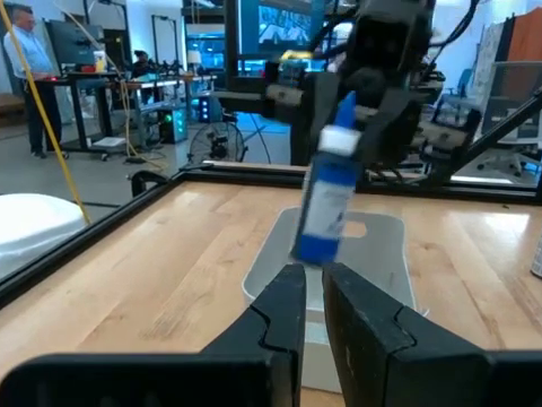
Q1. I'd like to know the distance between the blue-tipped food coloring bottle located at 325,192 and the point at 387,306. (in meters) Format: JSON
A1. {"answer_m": 0.175}

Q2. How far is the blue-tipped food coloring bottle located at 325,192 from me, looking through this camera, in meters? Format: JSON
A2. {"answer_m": 0.246}

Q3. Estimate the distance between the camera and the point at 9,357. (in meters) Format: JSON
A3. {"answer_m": 0.322}

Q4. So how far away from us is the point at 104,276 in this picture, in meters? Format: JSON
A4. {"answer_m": 0.446}

